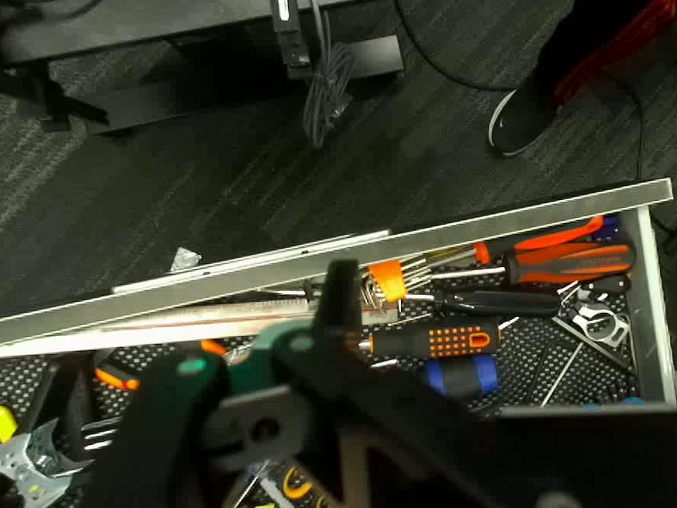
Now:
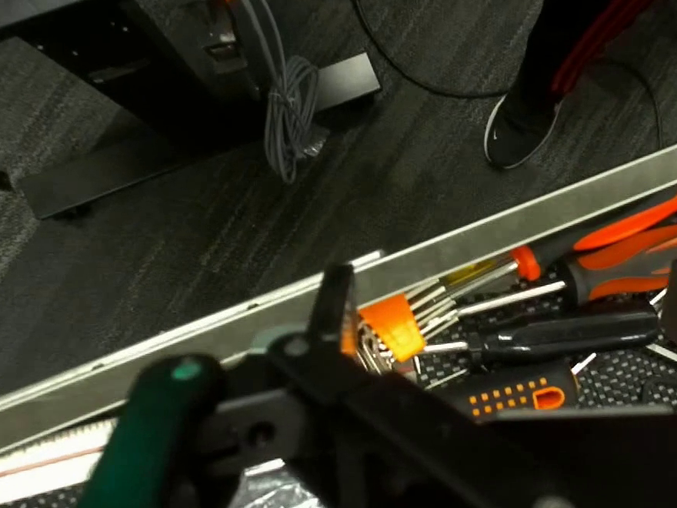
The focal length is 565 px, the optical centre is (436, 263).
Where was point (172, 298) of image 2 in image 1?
[194, 222]
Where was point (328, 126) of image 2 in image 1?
[352, 93]
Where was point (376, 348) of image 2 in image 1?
[374, 290]
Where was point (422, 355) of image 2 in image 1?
[403, 300]
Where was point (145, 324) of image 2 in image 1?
[167, 240]
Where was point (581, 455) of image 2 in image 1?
on the gripper
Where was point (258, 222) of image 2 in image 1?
[278, 167]
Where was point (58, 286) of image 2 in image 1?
[96, 195]
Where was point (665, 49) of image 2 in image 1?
[661, 74]
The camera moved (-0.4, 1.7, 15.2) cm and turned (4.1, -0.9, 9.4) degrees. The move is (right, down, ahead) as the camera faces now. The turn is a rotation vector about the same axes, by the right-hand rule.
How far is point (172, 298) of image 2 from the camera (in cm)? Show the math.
Match in image 1: (194, 222)
Lens distortion: small
Without the rotation = (194, 222) rotated by (-4.1, 0.9, -9.4) degrees = (204, 302)
Parallax in x = 204 - 172 = 32 px
Pixels from centre = 204 - 436 = -232 px
Depth = (focal length * move right - pixels from centre * move ahead) / parallax = (565 * (-0.4) - (-232) * 15.2) / 32 = (-226 - (-3526.4)) / 32 = 3300.4 / 32 = 103.1 cm
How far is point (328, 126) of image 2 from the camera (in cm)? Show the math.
Match in image 1: (352, 93)
Lens distortion: small
Without the rotation = (352, 93) rotated by (-4.1, 0.9, -9.4) degrees = (340, 151)
Parallax in y = 151 - 126 = 25 px
Pixels from centre = 151 - 263 = -112 px
Depth = (focal length * move down - pixels from centre * move ahead) / parallax = (565 * 1.7 - (-112) * 15.2) / 25 = (960.5 - (-1702.4)) / 25 = 2662.9 / 25 = 106.5 cm
